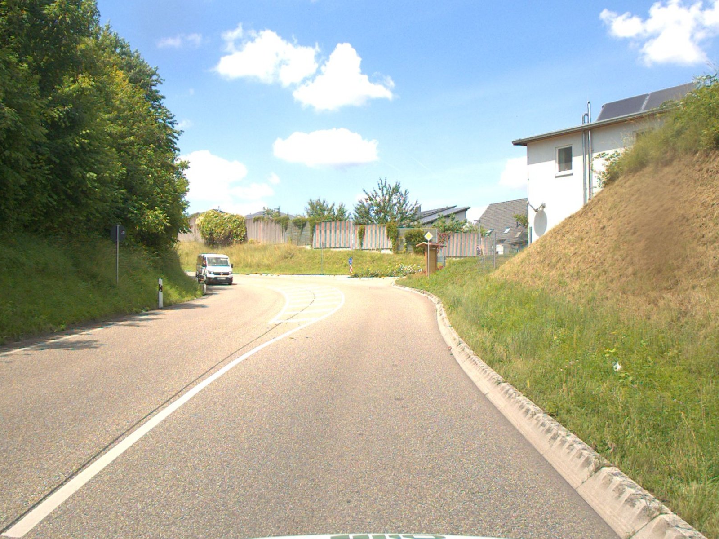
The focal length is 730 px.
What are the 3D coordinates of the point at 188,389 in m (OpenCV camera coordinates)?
(-2.10, 1.41, 8.89)

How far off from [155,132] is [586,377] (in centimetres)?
3431

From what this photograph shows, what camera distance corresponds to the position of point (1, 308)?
51.4ft

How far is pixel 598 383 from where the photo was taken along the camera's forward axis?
7394 mm

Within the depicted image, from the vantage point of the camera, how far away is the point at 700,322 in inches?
330

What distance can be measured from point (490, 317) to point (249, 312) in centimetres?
997

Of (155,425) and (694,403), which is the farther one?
(155,425)

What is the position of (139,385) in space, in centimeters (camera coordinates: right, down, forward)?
(-277, 139, 911)

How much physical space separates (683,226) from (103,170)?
18.8 metres

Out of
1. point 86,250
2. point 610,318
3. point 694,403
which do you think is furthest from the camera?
point 86,250

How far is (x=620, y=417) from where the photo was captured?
224 inches

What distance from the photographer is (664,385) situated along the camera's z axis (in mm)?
7346

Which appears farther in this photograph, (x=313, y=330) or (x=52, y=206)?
(x=52, y=206)

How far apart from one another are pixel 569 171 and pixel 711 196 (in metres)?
19.6

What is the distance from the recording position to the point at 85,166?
78.5 feet

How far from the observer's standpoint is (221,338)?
15.2 metres

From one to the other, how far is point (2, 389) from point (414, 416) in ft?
15.9

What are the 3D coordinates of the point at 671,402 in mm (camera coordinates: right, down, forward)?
(2606, 1063, 6112)

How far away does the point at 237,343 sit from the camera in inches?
561

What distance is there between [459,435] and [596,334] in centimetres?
455

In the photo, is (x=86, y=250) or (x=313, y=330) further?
(x=86, y=250)

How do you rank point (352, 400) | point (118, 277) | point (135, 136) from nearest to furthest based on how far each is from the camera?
1. point (352, 400)
2. point (118, 277)
3. point (135, 136)

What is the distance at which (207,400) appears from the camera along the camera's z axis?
817 centimetres
